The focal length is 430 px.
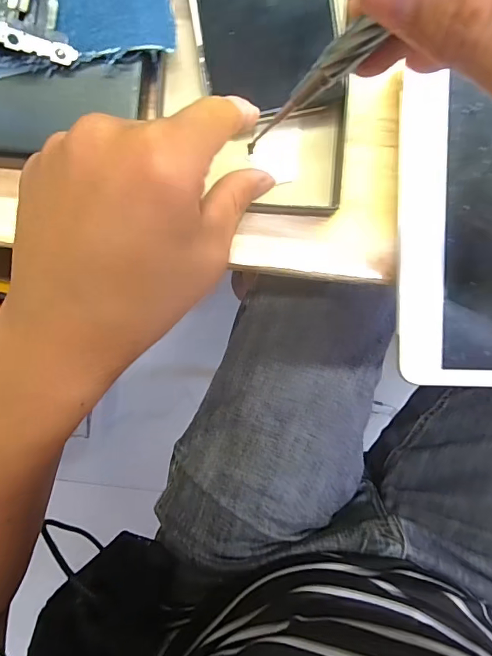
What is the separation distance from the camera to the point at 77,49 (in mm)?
194

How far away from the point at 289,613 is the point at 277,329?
0.198 metres

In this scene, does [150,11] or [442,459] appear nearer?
[150,11]

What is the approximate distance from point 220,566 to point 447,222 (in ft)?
1.024

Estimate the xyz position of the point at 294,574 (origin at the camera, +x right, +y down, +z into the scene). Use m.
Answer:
(0.034, 0.184, 0.338)

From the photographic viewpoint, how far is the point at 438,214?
0.220 meters

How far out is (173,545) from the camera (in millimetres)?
390

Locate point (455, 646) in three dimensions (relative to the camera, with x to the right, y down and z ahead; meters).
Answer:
(0.129, 0.199, 0.295)

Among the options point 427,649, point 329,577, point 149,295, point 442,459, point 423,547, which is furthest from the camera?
point 442,459

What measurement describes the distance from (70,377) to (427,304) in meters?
0.174

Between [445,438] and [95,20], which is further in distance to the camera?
[445,438]

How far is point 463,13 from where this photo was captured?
107 millimetres

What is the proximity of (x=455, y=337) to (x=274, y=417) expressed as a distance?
0.168m

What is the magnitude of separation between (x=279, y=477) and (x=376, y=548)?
0.312ft

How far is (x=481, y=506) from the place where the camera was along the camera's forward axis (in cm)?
42.6

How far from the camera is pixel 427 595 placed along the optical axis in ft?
1.074

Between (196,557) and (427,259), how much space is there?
1.004ft

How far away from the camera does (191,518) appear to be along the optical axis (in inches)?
15.00

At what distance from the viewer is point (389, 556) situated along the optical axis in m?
0.364

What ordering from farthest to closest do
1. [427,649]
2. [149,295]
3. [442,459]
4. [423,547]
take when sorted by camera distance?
[442,459]
[423,547]
[427,649]
[149,295]

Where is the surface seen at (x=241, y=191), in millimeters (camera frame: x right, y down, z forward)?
(-3, -60, 183)

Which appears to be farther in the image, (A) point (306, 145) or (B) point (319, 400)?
(B) point (319, 400)

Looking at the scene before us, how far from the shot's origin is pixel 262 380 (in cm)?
35.8
